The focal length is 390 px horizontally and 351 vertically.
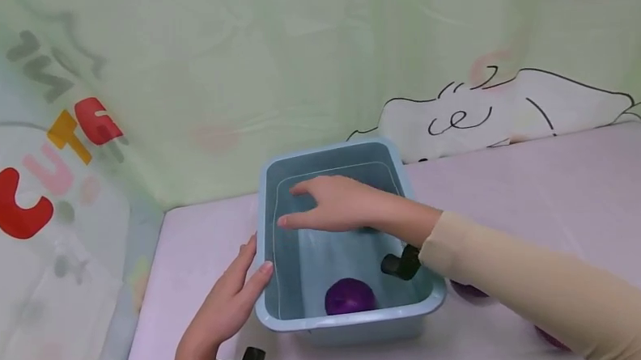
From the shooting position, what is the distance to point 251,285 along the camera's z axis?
0.493 metres

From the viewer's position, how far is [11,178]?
1.598ft

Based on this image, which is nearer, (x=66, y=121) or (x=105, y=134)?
(x=66, y=121)

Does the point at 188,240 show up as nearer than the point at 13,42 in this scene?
No

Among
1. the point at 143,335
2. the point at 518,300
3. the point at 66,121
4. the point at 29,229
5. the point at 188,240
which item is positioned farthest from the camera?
the point at 188,240

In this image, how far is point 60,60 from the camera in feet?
1.819

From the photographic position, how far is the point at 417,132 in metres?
0.810

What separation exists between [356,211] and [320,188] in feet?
0.190

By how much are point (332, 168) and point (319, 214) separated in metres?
0.236

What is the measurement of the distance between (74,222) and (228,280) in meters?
0.278

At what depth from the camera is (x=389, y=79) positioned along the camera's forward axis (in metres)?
0.631

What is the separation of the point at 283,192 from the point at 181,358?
0.994 feet

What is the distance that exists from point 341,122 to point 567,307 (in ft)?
1.495

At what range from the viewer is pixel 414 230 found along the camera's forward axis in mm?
424

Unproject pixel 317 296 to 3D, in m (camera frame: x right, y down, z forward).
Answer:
(-0.005, 0.210, 0.653)

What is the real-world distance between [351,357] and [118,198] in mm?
496

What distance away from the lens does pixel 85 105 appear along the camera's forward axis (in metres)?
0.626

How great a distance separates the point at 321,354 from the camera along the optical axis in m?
0.599

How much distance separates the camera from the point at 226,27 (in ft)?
1.687

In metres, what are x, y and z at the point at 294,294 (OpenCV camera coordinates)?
(-0.043, 0.202, 0.634)

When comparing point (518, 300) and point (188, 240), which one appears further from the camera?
point (188, 240)

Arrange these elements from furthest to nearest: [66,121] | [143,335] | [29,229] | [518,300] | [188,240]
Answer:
1. [188,240]
2. [143,335]
3. [66,121]
4. [29,229]
5. [518,300]

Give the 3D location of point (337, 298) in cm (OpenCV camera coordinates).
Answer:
(2.5, 19.1, 58.4)
